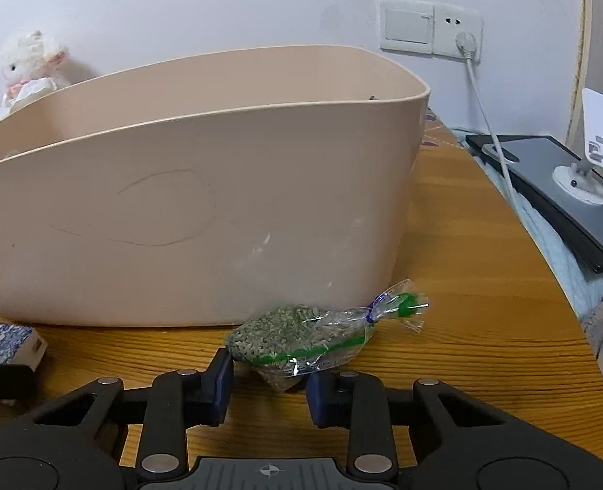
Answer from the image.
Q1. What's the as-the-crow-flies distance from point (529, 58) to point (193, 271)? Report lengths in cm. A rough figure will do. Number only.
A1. 66

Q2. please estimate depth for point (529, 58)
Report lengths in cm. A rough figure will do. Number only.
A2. 48

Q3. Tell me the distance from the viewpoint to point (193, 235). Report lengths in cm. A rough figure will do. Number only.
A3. 14

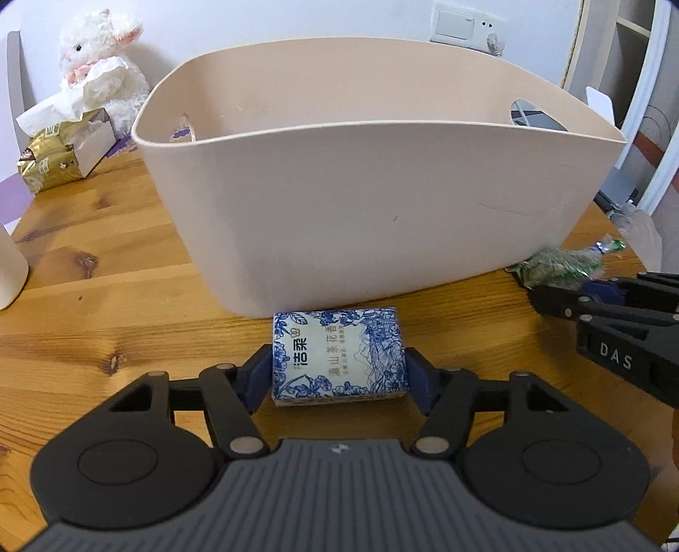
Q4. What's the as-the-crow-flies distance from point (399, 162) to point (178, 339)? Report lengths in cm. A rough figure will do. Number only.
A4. 16

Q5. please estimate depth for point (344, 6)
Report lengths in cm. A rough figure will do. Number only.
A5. 39

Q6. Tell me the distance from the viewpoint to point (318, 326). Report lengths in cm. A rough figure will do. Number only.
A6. 15

